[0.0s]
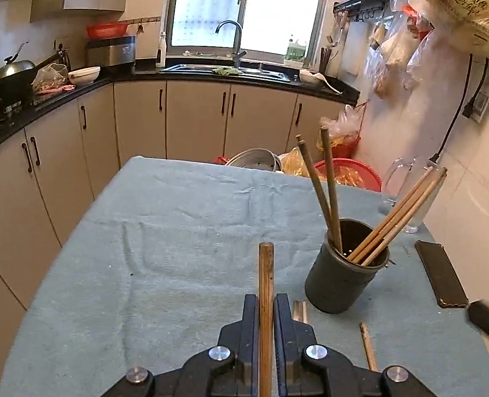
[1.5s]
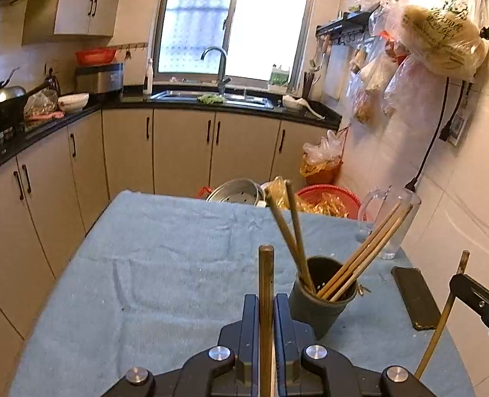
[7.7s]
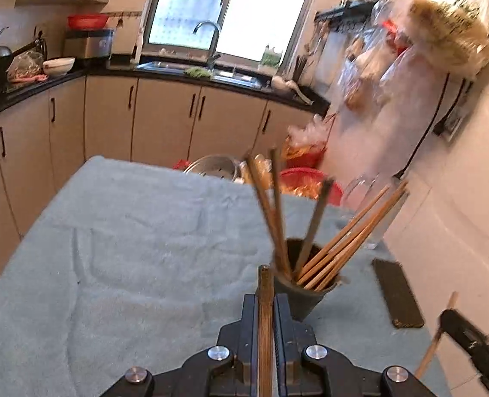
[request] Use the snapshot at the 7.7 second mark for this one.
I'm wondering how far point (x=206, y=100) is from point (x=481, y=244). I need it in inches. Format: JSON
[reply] {"estimate_in": 54.0}
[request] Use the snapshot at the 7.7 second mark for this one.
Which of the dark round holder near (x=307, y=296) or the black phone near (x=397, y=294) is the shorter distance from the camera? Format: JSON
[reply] {"estimate": "dark round holder"}
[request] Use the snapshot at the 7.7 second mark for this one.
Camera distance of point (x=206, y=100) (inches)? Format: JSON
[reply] {"estimate_in": 54.1}
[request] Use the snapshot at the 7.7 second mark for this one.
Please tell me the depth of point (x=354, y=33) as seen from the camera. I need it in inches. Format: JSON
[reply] {"estimate_in": 44.9}
